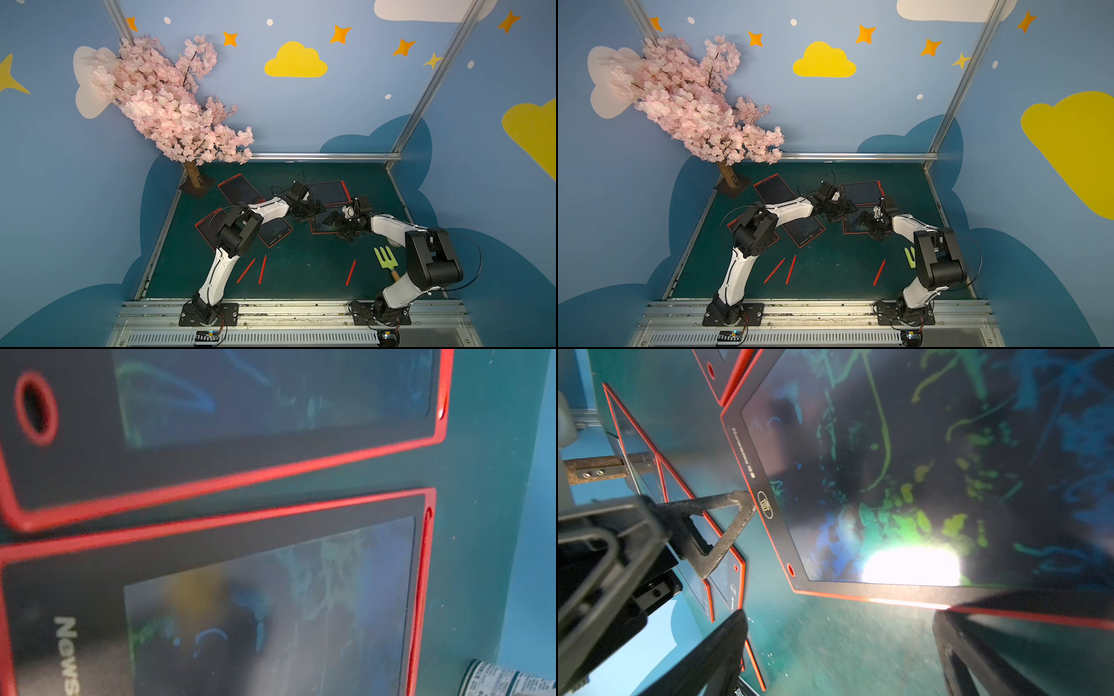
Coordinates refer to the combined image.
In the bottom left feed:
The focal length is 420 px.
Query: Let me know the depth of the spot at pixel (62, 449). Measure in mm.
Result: 84
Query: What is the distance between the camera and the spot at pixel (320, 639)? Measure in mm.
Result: 169
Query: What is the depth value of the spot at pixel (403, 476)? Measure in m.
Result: 0.212
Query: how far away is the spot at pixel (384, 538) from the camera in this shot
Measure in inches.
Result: 8.0
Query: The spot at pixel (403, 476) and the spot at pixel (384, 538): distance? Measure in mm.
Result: 31
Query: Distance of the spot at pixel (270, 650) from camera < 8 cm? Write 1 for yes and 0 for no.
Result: 0
